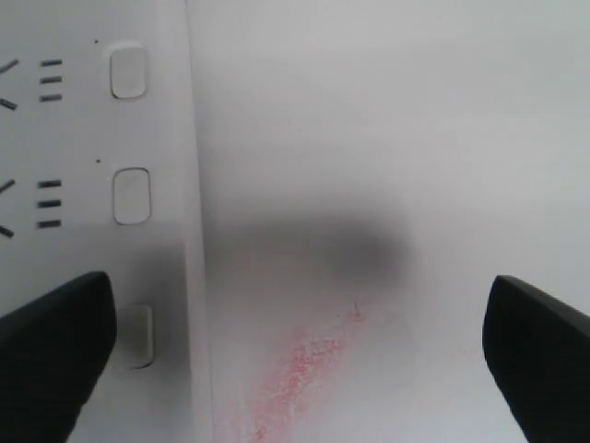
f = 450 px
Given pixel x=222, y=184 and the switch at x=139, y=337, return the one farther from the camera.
Pixel x=222, y=184.

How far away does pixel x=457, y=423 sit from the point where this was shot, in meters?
Roughly 0.15 m.

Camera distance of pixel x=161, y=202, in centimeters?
Roughly 14 cm.

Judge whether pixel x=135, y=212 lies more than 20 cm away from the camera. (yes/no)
No.

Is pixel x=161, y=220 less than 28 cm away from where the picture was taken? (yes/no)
Yes.

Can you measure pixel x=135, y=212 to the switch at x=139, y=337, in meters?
Roughly 0.04 m.

